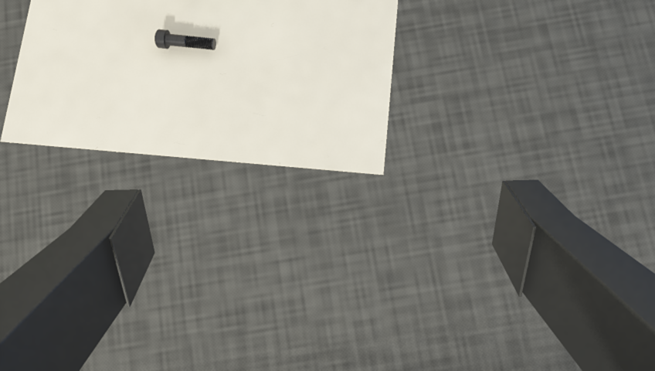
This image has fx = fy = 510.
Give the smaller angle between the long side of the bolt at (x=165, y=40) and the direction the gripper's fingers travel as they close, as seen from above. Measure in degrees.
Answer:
9
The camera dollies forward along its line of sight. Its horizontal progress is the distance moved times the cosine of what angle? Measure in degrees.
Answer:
79
